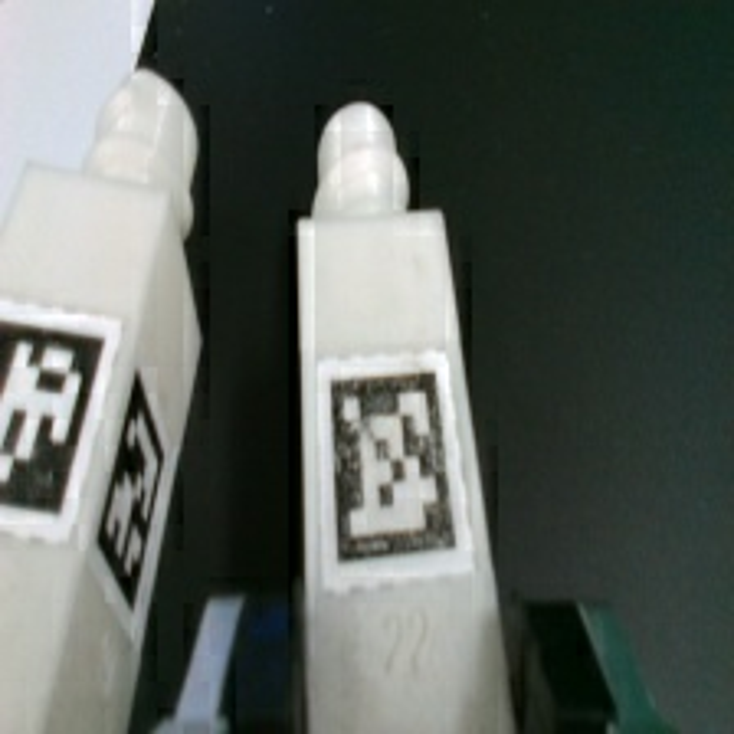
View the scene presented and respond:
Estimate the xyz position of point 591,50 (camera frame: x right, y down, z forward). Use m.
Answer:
(0.076, -0.060, 0.180)

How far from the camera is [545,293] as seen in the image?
0.14m

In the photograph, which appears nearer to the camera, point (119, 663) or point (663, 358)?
point (119, 663)

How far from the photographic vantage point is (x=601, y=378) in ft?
0.44

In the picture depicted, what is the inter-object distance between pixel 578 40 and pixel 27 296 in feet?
0.56

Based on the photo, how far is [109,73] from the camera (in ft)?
0.52

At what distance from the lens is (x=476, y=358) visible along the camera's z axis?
13.4cm

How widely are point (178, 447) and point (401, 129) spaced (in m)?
0.09

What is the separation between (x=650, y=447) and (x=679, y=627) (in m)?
0.03

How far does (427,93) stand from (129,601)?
0.393ft

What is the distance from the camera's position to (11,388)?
0.09 m

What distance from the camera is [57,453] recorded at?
84mm

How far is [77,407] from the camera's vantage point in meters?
0.09

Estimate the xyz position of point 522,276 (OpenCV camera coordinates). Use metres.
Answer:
(0.042, -0.013, 0.144)

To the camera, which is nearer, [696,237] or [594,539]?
[594,539]

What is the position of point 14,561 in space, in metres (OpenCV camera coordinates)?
(-0.054, 0.017, 0.078)

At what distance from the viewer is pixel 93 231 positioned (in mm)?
100

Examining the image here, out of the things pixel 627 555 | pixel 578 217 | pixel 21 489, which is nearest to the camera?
pixel 21 489

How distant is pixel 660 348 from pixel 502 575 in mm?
61

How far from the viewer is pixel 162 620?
4.18 inches

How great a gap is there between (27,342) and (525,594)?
0.10 m

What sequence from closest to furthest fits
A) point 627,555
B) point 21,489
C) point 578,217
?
point 21,489 < point 627,555 < point 578,217

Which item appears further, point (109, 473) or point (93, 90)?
point (93, 90)
